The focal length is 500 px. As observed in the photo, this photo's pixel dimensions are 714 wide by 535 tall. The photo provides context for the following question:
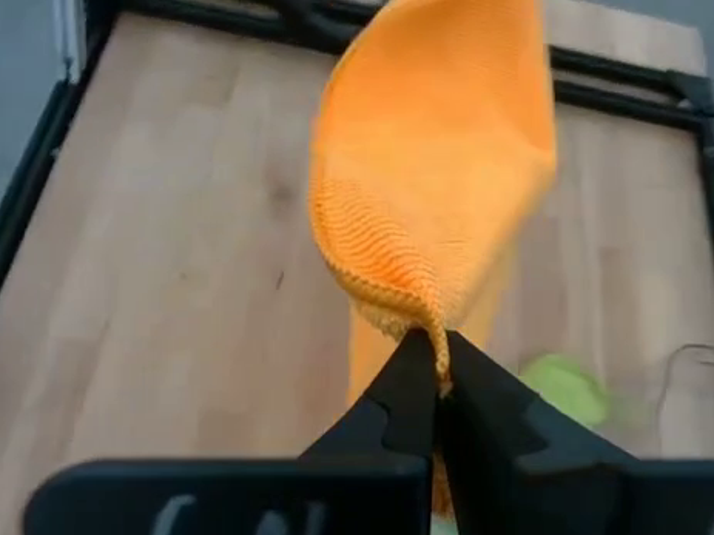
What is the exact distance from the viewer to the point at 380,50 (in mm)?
148

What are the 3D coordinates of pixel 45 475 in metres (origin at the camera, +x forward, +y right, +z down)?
(0.412, -0.245, 0.165)

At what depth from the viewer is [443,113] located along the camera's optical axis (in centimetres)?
14.6

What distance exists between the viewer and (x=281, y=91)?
1.865 ft

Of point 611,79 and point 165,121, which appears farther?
point 611,79

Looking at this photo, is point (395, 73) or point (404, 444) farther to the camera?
point (395, 73)

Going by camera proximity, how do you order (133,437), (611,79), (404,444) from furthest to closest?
1. (611,79)
2. (133,437)
3. (404,444)

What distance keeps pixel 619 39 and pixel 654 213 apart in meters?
0.266

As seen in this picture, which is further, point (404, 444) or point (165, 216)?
point (165, 216)

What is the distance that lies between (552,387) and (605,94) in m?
0.390

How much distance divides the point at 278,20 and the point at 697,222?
547 mm

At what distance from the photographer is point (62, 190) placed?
0.501 metres

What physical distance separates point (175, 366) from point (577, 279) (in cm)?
40.7

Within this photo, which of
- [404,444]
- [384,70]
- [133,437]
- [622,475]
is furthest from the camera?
[133,437]

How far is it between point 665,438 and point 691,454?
2.9 cm

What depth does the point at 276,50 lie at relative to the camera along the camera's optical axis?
23.19 inches

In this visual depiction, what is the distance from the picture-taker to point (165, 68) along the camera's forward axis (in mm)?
565

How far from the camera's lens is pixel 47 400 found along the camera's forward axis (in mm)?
432

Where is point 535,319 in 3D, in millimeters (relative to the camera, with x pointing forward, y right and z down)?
(499, 182, 53)

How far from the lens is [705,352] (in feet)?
1.650

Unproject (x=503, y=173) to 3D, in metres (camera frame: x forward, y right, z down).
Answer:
(0.142, 0.042, -0.027)

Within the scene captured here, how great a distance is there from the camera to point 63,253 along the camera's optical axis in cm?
47.9

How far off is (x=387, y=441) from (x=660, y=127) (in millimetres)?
700
